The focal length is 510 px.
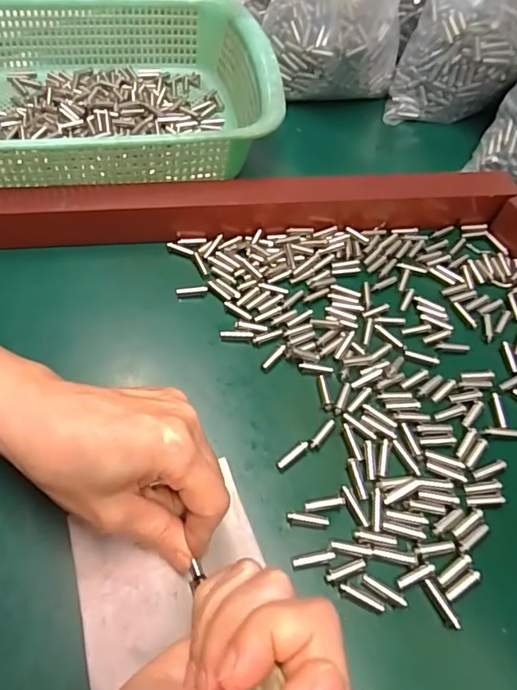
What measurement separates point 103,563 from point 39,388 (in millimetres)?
91

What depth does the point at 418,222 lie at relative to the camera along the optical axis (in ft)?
1.31

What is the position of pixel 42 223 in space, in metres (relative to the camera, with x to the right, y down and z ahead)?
(-0.151, -0.086, 0.331)

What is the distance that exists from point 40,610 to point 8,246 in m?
0.23

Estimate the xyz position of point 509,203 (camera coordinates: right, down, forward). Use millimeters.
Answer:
(182, -107, 377)

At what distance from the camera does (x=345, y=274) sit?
369mm

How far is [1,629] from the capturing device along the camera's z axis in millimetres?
252

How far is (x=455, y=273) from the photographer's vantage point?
14.86 inches

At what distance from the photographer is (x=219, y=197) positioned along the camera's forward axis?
34.3cm

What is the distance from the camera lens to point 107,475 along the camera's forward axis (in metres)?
0.23

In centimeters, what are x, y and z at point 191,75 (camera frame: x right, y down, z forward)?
(-6.6, -26.7, 45.4)

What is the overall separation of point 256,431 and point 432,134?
349 millimetres

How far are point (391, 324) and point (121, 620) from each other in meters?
0.23

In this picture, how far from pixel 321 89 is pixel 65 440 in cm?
38.6

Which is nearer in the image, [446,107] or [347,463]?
[347,463]

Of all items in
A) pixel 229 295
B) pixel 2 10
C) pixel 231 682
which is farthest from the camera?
pixel 2 10

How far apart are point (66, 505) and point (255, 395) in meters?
0.13

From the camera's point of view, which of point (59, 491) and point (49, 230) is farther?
point (49, 230)

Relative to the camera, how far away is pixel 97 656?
249 millimetres

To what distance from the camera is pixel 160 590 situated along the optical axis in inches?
10.42

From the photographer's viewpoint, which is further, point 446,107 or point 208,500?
point 446,107

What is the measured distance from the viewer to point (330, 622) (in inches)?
7.24

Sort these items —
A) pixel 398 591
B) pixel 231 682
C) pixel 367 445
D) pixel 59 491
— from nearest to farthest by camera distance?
pixel 231 682 → pixel 59 491 → pixel 398 591 → pixel 367 445
